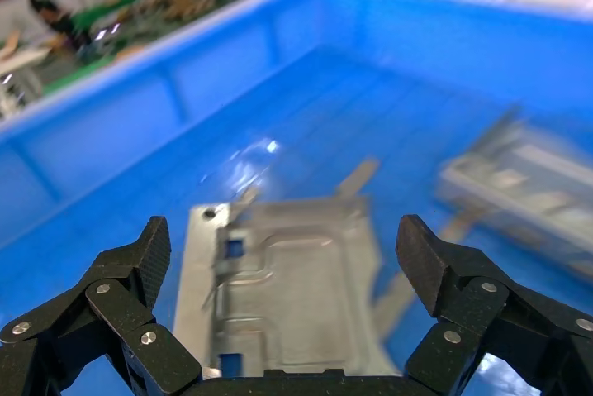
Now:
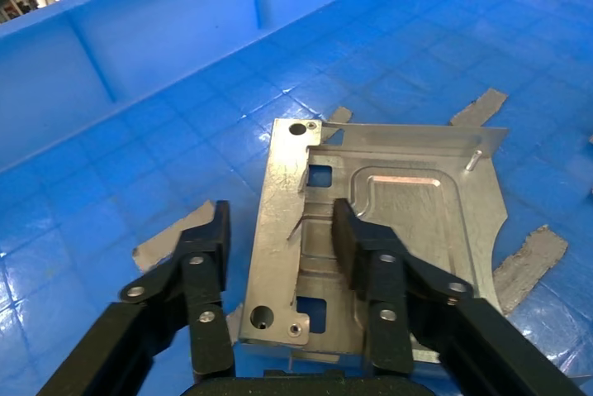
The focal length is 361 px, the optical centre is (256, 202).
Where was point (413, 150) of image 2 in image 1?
[310, 215]
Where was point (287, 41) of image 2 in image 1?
[211, 129]
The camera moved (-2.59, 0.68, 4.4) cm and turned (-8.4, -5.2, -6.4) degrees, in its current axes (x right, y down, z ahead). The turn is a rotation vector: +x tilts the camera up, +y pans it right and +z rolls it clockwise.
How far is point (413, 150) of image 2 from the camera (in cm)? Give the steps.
In image 1: (310, 215)
Lens distortion: small
With the camera's turn undone = (310, 215) rotated by (8.4, 5.2, 6.4) degrees = (346, 170)
Parallax in x = 346 - 413 = -67 px
Pixels from centre = 346 - 256 = 90 px
Depth = (focal length × move right - pixels from centre × move ahead) / parallax = (361 × (-2.59) - 90 × 4.4) / (-67) = (-934.99 - 396) / (-67) = -1330.99 / (-67) = 19.9 cm
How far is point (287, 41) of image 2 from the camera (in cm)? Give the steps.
In image 1: (211, 129)
Lens distortion: small
With the camera's turn undone = (211, 129) rotated by (8.4, 5.2, 6.4) degrees = (255, 70)
Parallax in x = 255 - 287 = -32 px
Pixels from centre = 255 - 256 = -1 px
Depth = (focal length × move right - pixels from centre × move ahead) / parallax = (361 × (-2.59) - (-1) × 4.4) / (-32) = (-934.99 - (-4.4)) / (-32) = -930.59 / (-32) = 29.1 cm
